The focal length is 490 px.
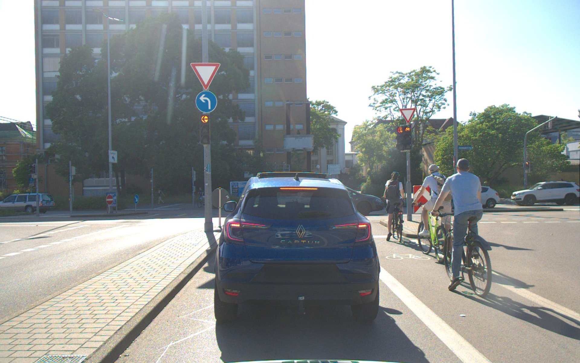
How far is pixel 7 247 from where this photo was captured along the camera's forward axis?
42.0 feet

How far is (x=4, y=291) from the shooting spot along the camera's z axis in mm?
6967

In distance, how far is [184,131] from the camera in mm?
51273

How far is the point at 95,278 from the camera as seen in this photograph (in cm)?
715

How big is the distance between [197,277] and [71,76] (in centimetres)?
4889

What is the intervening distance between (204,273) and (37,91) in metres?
81.2

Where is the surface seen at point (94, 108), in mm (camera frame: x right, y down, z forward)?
(-20702, -6893, 50372)

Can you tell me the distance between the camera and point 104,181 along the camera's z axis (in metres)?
66.2

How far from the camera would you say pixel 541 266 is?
8920 millimetres

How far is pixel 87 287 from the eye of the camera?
641cm

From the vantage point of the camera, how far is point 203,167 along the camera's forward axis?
5267 centimetres

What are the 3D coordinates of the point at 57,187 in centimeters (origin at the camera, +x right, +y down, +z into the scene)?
(-3201, 113, 6587)

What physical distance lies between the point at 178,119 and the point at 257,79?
3139cm

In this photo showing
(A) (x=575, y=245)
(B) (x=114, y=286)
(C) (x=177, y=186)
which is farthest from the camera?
(C) (x=177, y=186)

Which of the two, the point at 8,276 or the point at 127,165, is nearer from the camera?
the point at 8,276

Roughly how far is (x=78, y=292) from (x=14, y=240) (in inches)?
395

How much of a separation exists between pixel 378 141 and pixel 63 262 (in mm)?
69192

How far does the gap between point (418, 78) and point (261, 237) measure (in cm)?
6875

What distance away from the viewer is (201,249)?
10116mm

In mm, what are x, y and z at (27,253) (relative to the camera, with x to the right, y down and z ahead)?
(-6170, 1645, 11280)

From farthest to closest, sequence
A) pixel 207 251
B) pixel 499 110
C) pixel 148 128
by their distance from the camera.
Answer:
pixel 148 128
pixel 499 110
pixel 207 251

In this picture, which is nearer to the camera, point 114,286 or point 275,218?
point 275,218

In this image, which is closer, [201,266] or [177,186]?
[201,266]
